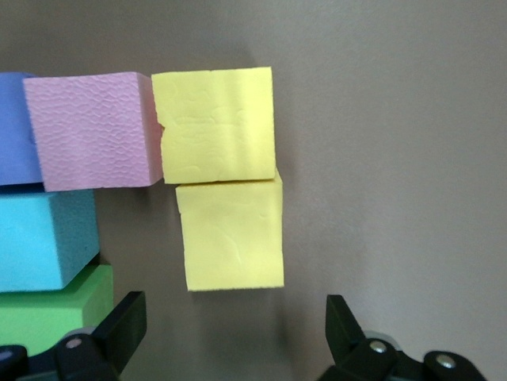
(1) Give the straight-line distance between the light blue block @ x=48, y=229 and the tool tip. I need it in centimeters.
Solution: ~11.9 cm.
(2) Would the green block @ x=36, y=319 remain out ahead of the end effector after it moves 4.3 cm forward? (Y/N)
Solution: N.
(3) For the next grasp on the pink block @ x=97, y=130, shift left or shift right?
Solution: Left.
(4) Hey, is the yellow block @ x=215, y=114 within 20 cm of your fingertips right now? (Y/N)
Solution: Y.
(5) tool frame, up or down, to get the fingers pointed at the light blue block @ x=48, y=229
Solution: Up.
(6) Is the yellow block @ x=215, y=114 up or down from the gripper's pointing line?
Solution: Up.
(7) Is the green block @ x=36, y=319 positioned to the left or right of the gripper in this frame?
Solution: Left.
